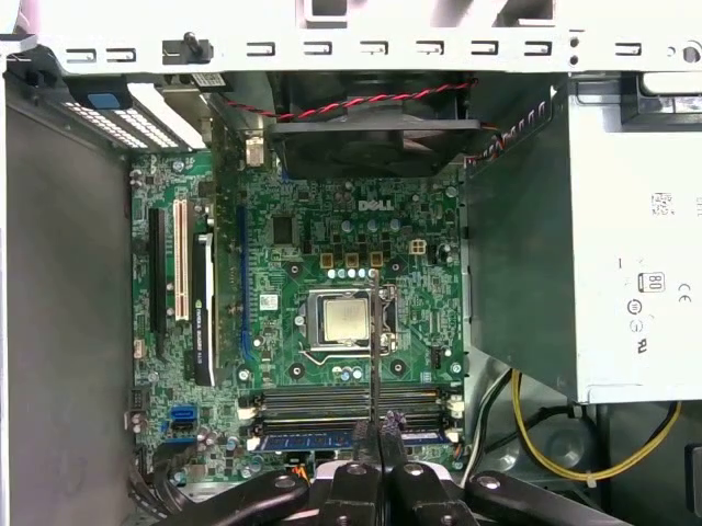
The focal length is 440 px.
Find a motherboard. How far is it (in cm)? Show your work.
Location: (261, 267)
Endpoints: (133, 304), (462, 311)
Apparent span = sqrt((462 - 133)^2 + (311 - 304)^2) = 329 px
Actual span ≈ 24.4 cm
Depth = focal length * actual span / apparent span = 440 * 24.4 / 329 = 32.6 cm
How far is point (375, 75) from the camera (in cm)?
17.5
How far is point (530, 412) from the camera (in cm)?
33.8
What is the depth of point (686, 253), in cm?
18.8
